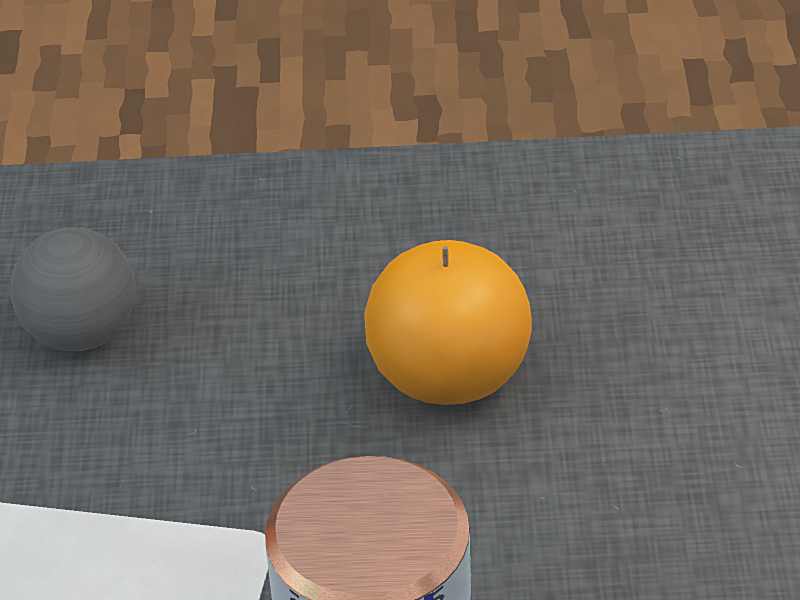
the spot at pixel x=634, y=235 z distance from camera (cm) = 109.7
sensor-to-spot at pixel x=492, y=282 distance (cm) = 98.3
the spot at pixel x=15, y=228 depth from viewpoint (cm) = 111.9
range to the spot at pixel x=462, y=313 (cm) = 97.2
